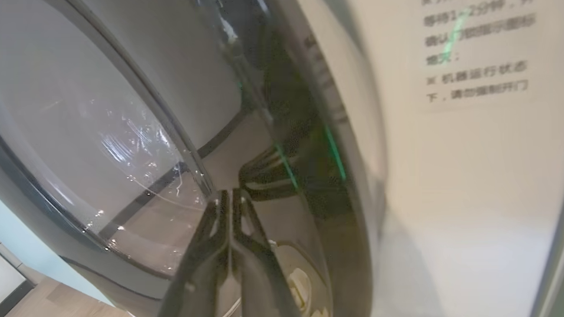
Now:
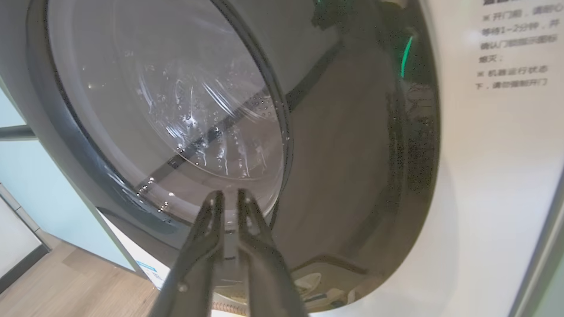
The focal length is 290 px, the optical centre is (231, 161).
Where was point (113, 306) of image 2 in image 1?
out of view
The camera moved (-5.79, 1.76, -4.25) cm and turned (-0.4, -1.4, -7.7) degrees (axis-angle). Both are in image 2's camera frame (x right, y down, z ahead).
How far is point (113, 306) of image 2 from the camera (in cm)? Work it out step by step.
Same point in image 1: out of view, so can't triangulate
Depth ~ 72.2 cm
